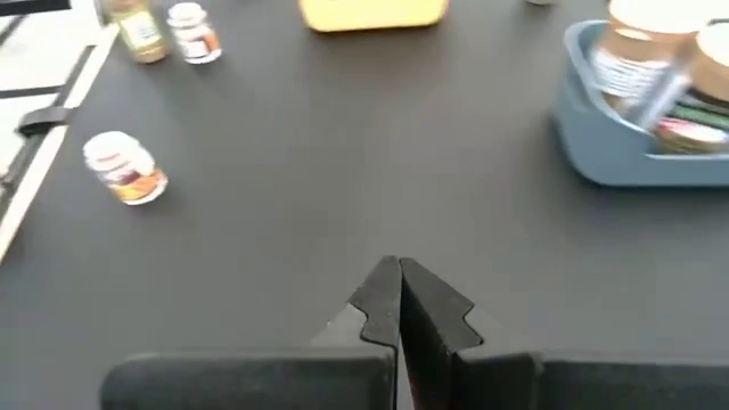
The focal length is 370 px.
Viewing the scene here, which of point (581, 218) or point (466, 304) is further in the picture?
point (581, 218)

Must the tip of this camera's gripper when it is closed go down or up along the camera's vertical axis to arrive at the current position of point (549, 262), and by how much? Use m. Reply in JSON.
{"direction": "down", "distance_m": 0.025}

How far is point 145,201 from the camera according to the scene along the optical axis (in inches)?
13.25

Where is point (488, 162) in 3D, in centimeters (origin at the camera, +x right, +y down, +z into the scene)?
(11.5, -4.1, 34.7)

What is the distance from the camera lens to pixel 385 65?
44.2 cm

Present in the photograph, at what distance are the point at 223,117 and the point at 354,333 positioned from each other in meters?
0.392

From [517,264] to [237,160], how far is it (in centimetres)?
27.4

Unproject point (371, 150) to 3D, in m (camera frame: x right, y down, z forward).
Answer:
(0.005, -0.054, 0.364)

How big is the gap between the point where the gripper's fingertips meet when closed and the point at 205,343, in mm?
214

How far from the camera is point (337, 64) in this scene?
1.469ft

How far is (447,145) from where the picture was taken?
0.363m

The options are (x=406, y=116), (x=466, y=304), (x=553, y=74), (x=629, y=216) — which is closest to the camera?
(x=466, y=304)

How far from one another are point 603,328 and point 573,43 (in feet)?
0.778

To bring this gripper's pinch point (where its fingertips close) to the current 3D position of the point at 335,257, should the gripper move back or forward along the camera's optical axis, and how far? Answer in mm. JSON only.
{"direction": "forward", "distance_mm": 188}

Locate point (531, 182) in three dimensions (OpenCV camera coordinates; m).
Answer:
(0.149, -0.021, 0.331)

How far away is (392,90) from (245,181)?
0.191 m

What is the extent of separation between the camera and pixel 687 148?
0.932 feet

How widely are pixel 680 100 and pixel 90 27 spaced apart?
2.227 ft

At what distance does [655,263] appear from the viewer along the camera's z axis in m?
0.280

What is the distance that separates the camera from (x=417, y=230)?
0.309m

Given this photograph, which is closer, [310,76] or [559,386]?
[559,386]

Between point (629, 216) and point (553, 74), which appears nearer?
point (629, 216)

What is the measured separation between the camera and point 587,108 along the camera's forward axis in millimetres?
296

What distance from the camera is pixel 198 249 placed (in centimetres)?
30.8

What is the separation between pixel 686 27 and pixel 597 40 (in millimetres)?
69

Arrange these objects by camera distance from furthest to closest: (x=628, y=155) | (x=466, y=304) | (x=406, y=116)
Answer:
(x=406, y=116), (x=628, y=155), (x=466, y=304)

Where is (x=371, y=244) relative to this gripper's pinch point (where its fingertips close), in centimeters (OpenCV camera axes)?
(-0.6, 1.3, 19.4)
